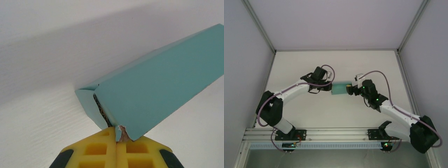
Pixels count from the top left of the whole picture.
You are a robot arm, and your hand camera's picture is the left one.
(1) Tell me the sideways offset of the box located at x=157, y=95 relative to the end effector. (Unit: inches) No need to be exact.
Solution: right: 1
(2) How far from the camera would you say the box located at x=157, y=95 is (inches)? No need to be exact. Number only.
Solution: 3
